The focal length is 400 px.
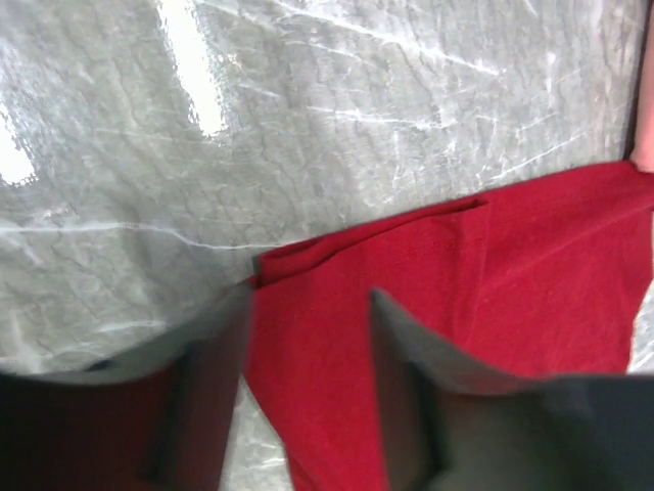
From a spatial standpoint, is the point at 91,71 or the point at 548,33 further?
the point at 548,33

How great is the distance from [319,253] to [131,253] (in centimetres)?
8.4

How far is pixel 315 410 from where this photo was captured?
0.748 ft

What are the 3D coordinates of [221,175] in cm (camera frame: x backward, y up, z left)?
(-17.2, 3.1, 4.5)

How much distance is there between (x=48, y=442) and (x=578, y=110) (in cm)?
31.6

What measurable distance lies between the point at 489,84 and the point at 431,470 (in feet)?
0.691

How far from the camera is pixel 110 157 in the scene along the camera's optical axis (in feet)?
0.498

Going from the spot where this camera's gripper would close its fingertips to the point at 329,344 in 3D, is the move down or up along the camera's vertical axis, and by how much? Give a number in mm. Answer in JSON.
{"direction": "down", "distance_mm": 35}

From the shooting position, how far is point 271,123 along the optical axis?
0.575 feet

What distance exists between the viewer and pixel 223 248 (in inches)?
7.16

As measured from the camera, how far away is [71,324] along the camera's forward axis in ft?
0.533

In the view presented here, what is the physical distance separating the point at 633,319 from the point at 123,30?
1.492ft

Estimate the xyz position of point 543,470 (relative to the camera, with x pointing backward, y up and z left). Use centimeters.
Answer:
(-4.5, -2.5, -2.5)

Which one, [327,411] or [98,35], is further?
[327,411]

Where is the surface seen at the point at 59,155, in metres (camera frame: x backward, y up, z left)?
(-0.144, 0.034, 0.097)

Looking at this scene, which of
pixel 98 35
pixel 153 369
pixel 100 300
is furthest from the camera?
pixel 100 300

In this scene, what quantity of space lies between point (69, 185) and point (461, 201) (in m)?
0.196

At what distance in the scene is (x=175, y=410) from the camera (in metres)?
0.088

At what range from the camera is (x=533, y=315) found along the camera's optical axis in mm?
302

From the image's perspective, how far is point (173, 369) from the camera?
8.5 centimetres

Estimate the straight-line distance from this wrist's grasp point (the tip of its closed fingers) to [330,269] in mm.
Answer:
54

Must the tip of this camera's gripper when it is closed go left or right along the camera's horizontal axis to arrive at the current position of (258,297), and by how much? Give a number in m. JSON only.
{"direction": "left", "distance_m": 0.026}

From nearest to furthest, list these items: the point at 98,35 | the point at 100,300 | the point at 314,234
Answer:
the point at 98,35, the point at 100,300, the point at 314,234

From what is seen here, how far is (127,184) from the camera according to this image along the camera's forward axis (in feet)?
0.515

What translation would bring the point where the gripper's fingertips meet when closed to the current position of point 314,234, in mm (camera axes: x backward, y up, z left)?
(-51, 24, 0)

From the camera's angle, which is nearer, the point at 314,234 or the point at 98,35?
the point at 98,35

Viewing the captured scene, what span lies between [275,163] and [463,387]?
140 mm
